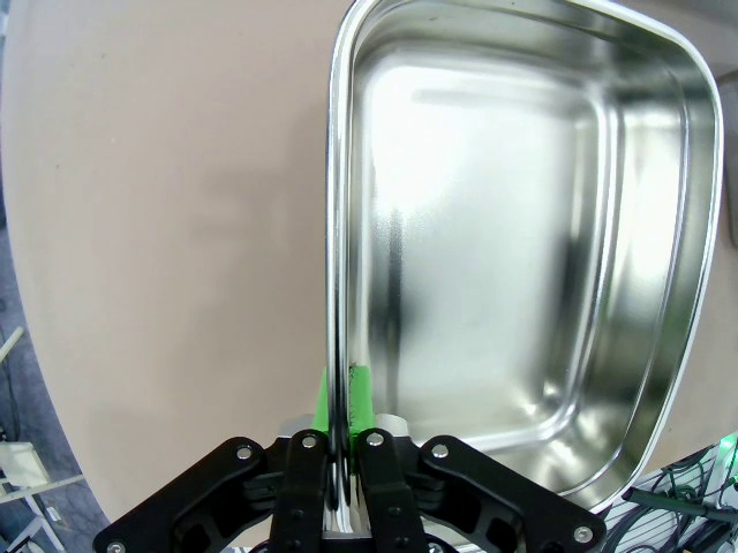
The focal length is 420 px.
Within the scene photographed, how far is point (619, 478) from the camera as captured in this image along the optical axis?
20.6 cm

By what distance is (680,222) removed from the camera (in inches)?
7.30

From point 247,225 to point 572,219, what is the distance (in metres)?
0.215

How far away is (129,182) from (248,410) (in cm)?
20.1

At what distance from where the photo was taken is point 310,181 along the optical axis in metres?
0.278

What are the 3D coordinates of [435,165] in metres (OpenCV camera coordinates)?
(0.036, -0.062, 0.215)

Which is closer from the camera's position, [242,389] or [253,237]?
[253,237]

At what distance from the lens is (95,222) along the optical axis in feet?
0.919

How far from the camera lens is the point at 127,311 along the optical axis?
0.968ft

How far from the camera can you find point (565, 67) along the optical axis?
0.644 ft

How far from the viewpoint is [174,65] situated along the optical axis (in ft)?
0.844

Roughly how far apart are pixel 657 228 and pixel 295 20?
0.273 m

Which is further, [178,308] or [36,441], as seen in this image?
[36,441]

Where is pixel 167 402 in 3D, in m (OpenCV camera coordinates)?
(-0.167, 0.100, 0.312)

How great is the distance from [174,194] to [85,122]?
107 millimetres

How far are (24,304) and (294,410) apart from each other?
272 millimetres

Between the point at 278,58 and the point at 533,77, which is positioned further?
the point at 278,58

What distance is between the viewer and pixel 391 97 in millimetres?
202

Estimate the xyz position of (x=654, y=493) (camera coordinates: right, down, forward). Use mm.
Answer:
(458, 339, 496)

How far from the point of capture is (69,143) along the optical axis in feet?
0.872

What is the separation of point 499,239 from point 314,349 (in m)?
0.155

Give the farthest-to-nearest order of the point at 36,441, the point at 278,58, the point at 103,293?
1. the point at 36,441
2. the point at 103,293
3. the point at 278,58

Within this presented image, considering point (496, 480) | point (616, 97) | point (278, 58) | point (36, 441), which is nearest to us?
point (496, 480)
